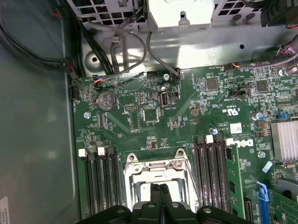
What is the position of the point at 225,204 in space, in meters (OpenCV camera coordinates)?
(0.085, 0.101, 0.204)

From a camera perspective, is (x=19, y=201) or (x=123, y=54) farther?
(x=123, y=54)

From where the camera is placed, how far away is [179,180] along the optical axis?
20.4 centimetres

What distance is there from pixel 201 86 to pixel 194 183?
0.362 ft

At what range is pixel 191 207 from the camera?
8.07 inches

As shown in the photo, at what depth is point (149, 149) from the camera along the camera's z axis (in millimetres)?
210

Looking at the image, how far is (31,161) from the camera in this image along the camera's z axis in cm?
13.5

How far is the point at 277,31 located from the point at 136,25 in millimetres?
178

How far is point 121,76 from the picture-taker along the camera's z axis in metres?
0.213

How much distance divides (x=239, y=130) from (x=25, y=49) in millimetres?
218

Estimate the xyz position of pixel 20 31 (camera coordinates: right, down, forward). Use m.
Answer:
(-0.095, -0.061, 0.134)

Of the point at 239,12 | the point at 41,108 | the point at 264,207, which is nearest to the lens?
the point at 41,108

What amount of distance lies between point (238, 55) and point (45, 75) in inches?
8.59

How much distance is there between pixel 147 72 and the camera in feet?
0.696

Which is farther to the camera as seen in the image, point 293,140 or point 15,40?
point 293,140

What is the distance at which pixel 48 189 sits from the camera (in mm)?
153

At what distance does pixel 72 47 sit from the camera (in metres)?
0.224

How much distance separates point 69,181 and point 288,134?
24.4 cm

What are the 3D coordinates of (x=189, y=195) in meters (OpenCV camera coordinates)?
(0.045, 0.091, 0.205)

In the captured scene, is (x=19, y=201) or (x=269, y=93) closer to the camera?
(x=19, y=201)

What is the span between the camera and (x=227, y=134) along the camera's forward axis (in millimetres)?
211

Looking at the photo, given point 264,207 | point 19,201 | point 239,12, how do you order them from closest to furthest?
point 19,201 → point 264,207 → point 239,12

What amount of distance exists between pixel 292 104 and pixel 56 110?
0.261 metres
